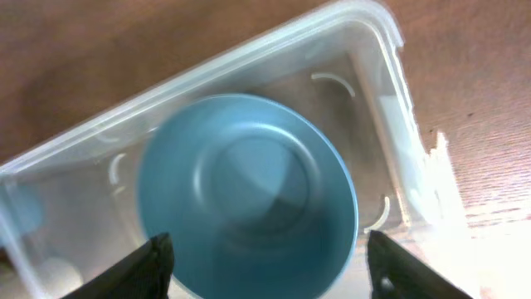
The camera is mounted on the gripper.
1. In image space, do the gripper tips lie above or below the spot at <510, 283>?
above
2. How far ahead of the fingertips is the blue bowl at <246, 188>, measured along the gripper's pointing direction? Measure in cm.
13.8 centimeters
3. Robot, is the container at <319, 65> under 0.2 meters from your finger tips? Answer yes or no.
yes
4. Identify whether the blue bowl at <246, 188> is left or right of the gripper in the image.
left
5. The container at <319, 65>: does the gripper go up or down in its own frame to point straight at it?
up
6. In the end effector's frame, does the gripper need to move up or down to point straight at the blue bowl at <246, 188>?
down
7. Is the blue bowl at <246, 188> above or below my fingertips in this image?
above
